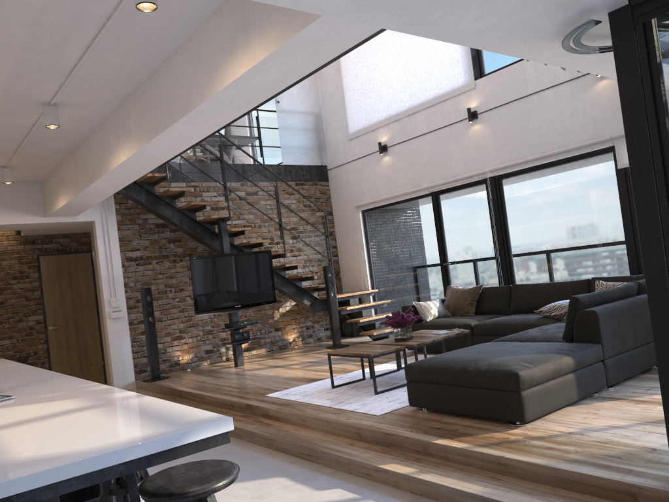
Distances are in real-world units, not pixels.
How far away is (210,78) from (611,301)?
133 inches

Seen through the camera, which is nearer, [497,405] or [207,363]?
[497,405]

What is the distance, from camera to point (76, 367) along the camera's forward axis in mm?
8909

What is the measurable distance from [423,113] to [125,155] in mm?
4679

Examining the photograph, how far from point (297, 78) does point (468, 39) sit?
3.58 feet

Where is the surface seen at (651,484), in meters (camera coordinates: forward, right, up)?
(2.50, 1.37, -0.97)

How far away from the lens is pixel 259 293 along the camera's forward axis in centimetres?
789

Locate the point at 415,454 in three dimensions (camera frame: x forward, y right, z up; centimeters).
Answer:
(358, 50, -120)

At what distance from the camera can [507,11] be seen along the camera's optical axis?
7.81ft

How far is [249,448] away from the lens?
14.9 feet

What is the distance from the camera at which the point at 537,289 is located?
6422 mm

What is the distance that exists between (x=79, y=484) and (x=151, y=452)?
178 mm

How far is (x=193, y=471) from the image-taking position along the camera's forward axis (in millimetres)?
2085

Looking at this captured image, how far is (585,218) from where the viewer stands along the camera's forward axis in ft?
21.4

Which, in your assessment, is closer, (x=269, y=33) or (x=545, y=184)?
(x=269, y=33)

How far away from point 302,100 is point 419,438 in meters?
7.34

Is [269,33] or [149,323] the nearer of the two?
[269,33]

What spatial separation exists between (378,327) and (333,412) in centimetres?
412

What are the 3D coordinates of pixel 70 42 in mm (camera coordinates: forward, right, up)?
(3522, -1607, 1319)

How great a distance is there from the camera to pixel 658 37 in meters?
2.42

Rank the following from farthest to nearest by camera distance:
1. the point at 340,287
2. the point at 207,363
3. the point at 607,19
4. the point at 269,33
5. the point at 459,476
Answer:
the point at 340,287 > the point at 207,363 > the point at 459,476 > the point at 269,33 > the point at 607,19

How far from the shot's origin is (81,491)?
1.51 metres

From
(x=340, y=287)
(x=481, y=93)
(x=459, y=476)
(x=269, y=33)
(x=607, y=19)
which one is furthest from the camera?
(x=340, y=287)
